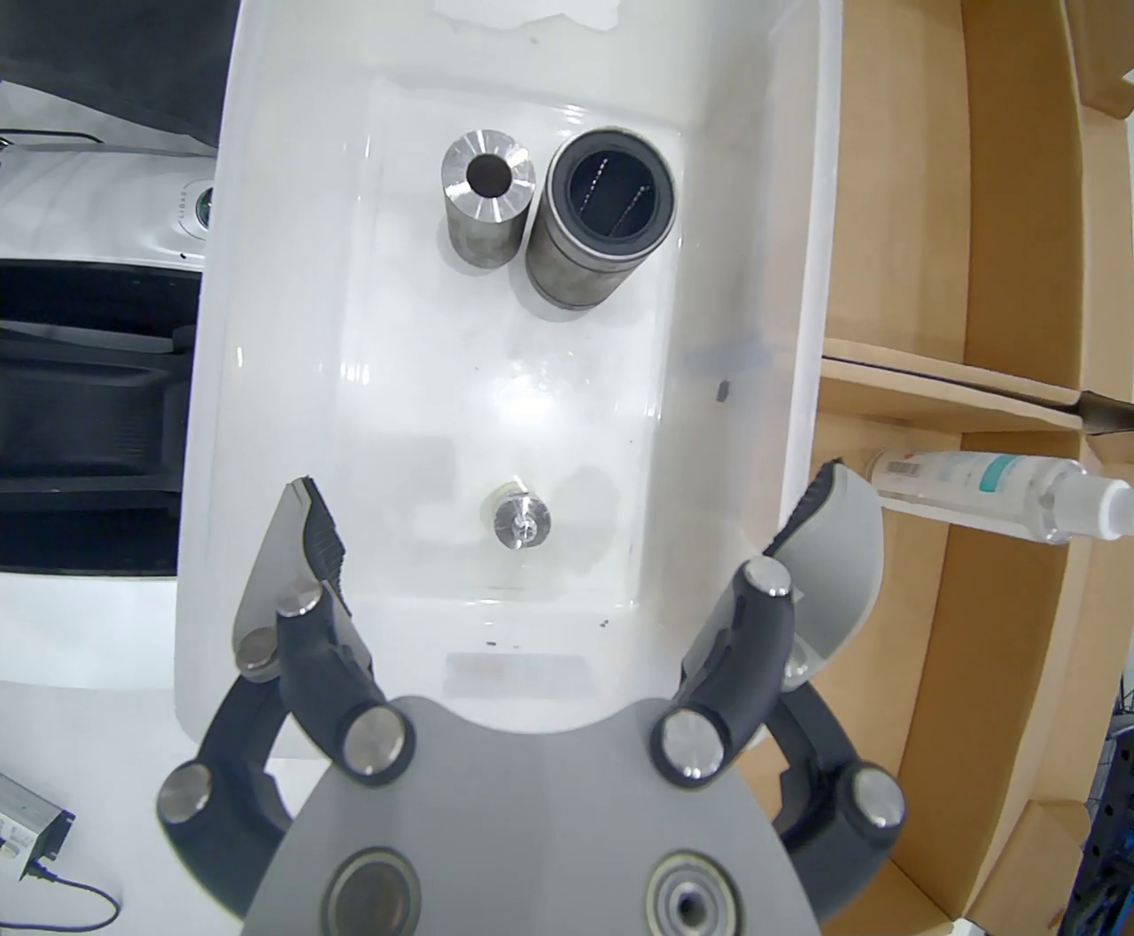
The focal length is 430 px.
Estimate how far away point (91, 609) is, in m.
0.39
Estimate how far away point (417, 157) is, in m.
0.21
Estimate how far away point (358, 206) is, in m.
0.21
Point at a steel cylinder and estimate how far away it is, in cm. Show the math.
Position in the image: (608, 206)
Edge pixels: (539, 204), (664, 238)
Size in pixels = sqrt((664 - 539)**2 + (238 - 204)**2) = 130 px
Real size ~ 5.0 cm
Depth = focal length * real size / size in pixels = 430 * 5.0 / 130 = 16.5 cm
